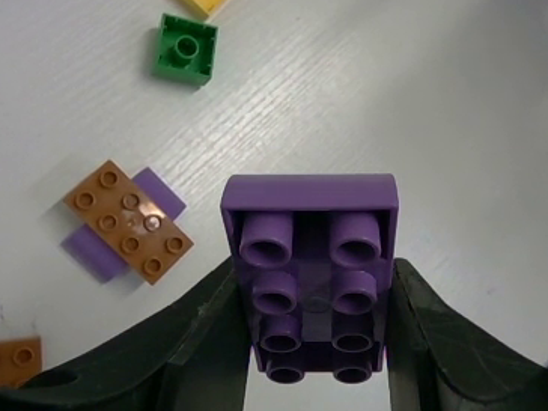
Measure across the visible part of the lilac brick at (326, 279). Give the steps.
Real size ≈ 3.0 cm
Endpoints: (238, 279), (390, 279)
Size in the image = 390 − 238 = 152 px
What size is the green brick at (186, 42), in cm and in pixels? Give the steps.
Real size ≈ 3.6 cm
Endpoints: (179, 82), (191, 21)
Size in the image = √((191 − 179)² + (82 − 21)²) = 62 px
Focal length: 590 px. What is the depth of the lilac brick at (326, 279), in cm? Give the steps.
Depth = focal length × real size / size in the image = 590 × 3.0 / 152 = 11.6 cm
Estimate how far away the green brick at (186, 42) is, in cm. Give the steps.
Depth = focal length × real size / size in the image = 590 × 3.6 / 62 = 34.3 cm
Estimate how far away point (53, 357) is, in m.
0.312
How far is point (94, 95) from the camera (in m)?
0.328
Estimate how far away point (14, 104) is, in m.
0.311
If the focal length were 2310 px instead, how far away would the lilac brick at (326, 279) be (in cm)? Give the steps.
Depth = focal length × real size / size in the image = 2310 × 3.0 / 152 = 45.6 cm
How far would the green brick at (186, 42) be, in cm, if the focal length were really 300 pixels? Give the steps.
Depth = focal length × real size / size in the image = 300 × 3.6 / 62 = 17.4 cm
